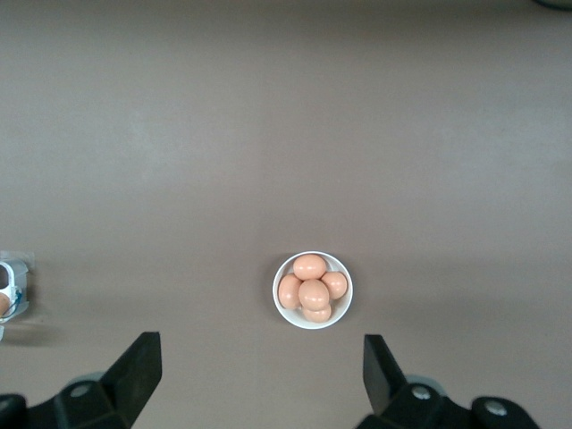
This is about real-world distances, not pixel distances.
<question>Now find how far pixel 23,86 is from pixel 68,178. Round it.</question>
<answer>They're about 16 cm apart.</answer>
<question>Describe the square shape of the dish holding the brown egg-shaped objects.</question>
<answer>The dish is round, not square.</answer>
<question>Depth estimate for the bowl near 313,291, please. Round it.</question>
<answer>I'd estimate 49 cm.</answer>
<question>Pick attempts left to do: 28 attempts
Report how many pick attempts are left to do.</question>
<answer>28 attempts</answer>
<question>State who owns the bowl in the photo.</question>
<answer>I can't tell who owns the bowl from the photo.</answer>
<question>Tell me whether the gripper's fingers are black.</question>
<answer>Yes, the gripper's fingers are black.</answer>
